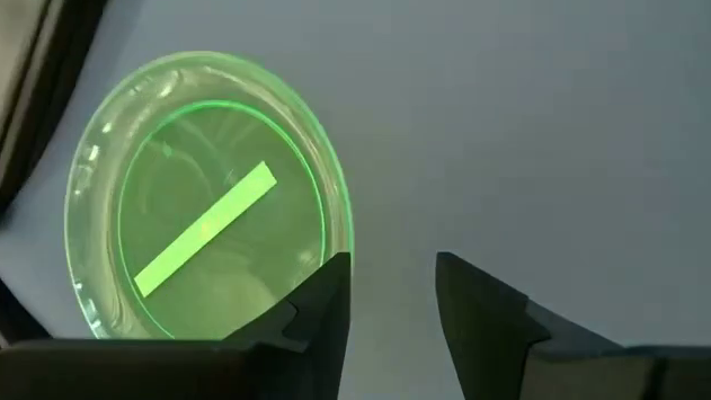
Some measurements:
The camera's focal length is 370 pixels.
Prompt: Could you estimate how far pixel <168, 181> is from the camera?
Response: about 7.1 inches

Prompt: Could you estimate how far pixel <152, 140> is from the camera?
Response: about 7.2 inches

Prompt: Could you estimate how far pixel <299, 203> is from the camera?
Response: about 6.1 inches

Prompt: Could you estimate how far pixel <639, 186> is from the camera?
Response: about 4.5 inches

Prompt: Could you estimate how far pixel <419, 248> is from the camera?
Response: about 5.5 inches

Prompt: Could you estimate how far pixel <322, 151> is from the camera?
Response: about 5.9 inches

Prompt: Pixel <507, 307> — depth?
Response: about 2.8 inches

Prompt: Pixel <322, 151> to pixel <168, 181>, how far?
Response: about 3.4 inches

